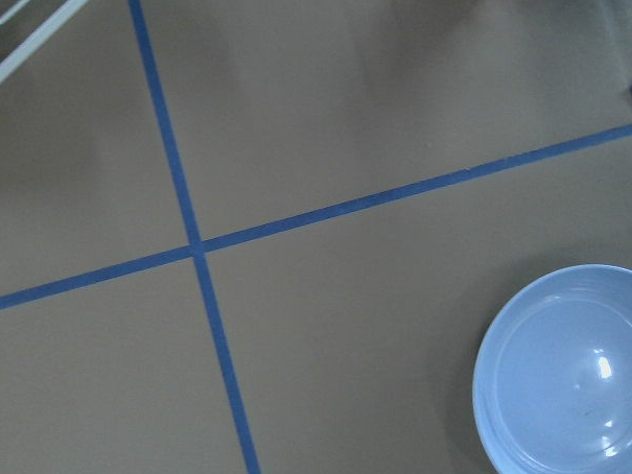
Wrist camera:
How far away from the viewer does the point at <423, 2> sit, in cm?
Answer:
40.4 centimetres
From the camera, how far is the light blue plate at <567, 379>, in cm?
Answer:
38.8 centimetres
The point at <559, 461> closer than 56 centimetres to the lens? True or false?
Answer:
True
Depth reading at the point at <397, 448>, in cm?
Answer:
38.0 centimetres
